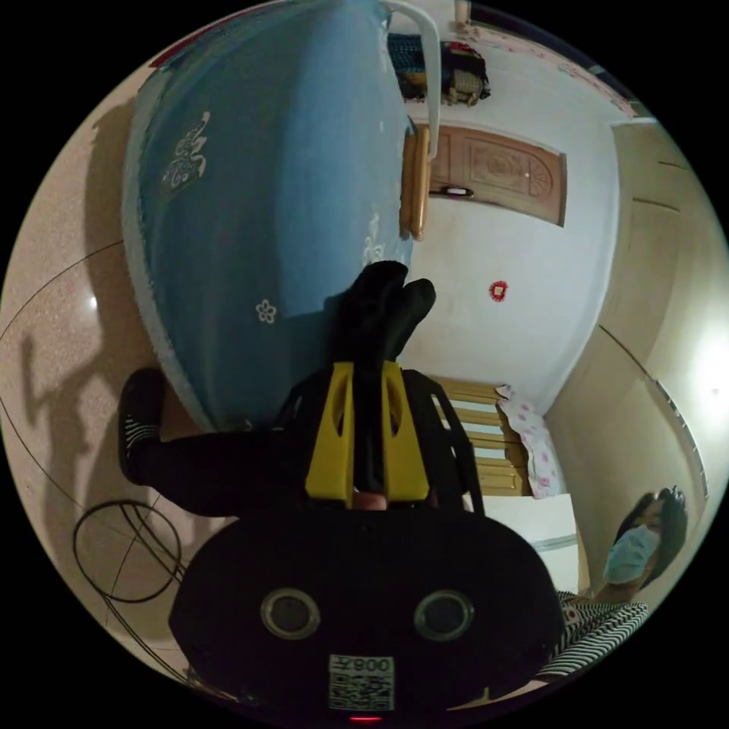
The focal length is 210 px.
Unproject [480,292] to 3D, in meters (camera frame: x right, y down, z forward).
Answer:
(1.638, -1.160, 2.736)

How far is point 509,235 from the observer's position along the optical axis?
209.9 centimetres

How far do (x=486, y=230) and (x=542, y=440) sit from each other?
3167 mm

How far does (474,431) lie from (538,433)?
1.151m

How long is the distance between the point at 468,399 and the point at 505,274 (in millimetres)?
2067

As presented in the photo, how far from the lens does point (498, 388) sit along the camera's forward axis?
3479mm

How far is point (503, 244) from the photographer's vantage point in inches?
86.85

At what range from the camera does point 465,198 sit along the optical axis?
6.619 feet

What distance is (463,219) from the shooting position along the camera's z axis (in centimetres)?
220.8

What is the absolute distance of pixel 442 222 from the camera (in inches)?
91.67

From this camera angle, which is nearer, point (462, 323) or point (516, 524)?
point (516, 524)

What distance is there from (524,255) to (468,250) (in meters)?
0.805

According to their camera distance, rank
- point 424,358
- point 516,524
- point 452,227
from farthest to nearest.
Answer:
point 424,358, point 452,227, point 516,524

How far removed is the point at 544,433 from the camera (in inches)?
105.22

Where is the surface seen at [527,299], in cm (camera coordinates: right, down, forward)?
(234.2, -106.8, 250.7)

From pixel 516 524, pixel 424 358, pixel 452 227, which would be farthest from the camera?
pixel 424 358

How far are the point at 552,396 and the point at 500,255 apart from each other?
2823mm

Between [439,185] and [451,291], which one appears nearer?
[439,185]

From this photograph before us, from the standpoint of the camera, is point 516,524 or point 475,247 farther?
point 475,247

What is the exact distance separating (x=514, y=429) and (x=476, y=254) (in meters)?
2.619

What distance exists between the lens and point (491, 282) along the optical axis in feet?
8.471

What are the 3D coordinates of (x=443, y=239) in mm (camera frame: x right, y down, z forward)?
(1029, -1801, 2463)

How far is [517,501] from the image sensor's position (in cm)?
186.9
